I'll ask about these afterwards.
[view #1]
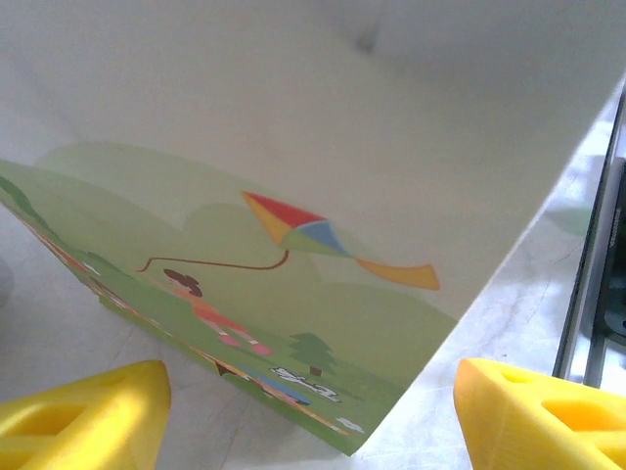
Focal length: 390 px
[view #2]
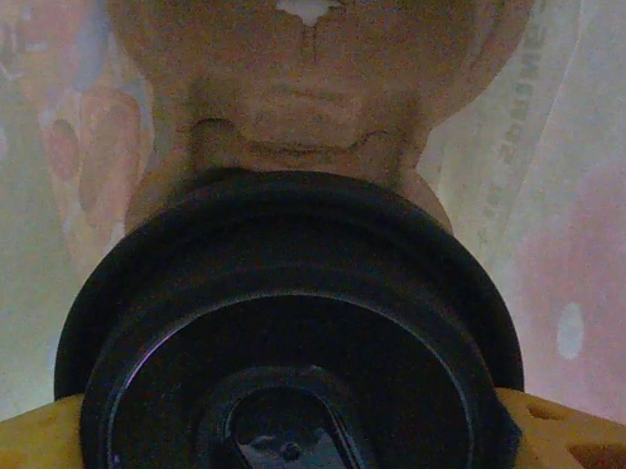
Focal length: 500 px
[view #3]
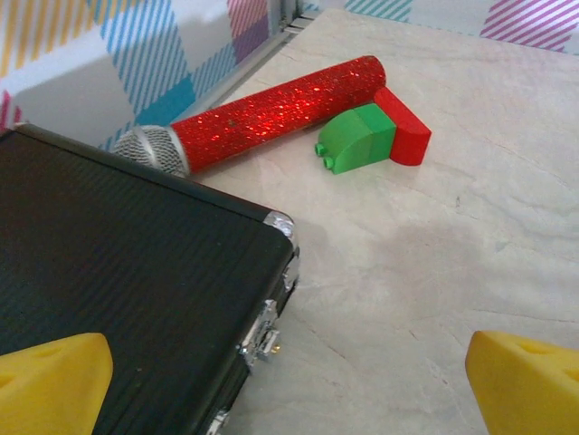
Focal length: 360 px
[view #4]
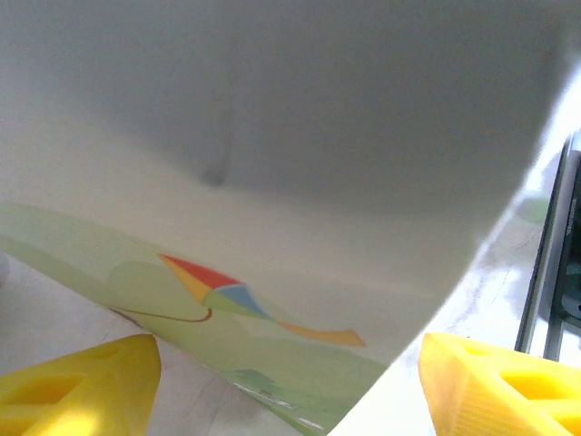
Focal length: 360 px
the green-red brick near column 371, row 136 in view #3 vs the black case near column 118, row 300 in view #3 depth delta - 0.116 m
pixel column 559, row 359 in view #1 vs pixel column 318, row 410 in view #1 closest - Pixel column 318, row 410 in view #1
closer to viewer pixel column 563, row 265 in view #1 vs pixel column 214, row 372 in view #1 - Pixel column 214, row 372 in view #1
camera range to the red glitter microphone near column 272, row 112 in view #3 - 0.269 m
